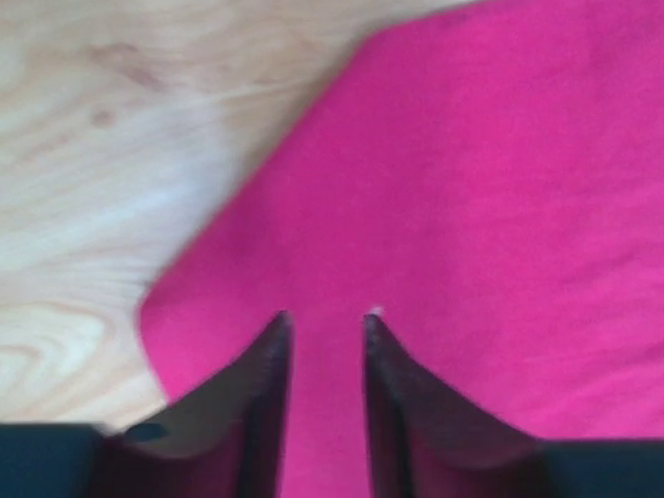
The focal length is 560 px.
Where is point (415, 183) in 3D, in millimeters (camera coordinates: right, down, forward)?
(31, -24, 211)

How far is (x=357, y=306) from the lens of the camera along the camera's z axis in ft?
0.735

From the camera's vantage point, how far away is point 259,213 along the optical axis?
21.0 cm

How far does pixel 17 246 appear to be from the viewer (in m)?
0.206

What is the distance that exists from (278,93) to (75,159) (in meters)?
0.076

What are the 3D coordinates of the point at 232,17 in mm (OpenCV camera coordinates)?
(-34, -78, 189)

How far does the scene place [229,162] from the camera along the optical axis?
204 mm

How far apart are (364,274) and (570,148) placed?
0.092 m

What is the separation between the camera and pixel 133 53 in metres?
0.190

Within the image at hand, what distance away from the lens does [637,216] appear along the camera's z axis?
0.221 m

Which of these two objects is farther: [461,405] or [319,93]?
[319,93]

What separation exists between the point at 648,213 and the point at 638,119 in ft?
0.125

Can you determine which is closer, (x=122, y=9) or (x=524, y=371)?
(x=122, y=9)

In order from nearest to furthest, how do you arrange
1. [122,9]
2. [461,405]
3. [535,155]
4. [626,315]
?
[461,405], [122,9], [535,155], [626,315]

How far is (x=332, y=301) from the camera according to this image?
0.730ft

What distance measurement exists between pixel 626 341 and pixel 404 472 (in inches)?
7.97

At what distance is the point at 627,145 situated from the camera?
21.3 cm

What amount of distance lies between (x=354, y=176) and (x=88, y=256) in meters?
0.105

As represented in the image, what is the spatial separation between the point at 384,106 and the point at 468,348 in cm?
10.5

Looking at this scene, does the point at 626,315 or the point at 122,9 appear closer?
the point at 122,9

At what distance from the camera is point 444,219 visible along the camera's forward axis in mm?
216

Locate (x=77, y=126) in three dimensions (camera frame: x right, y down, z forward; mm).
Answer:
(-89, -43, 196)

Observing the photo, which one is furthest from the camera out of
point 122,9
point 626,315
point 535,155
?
point 626,315
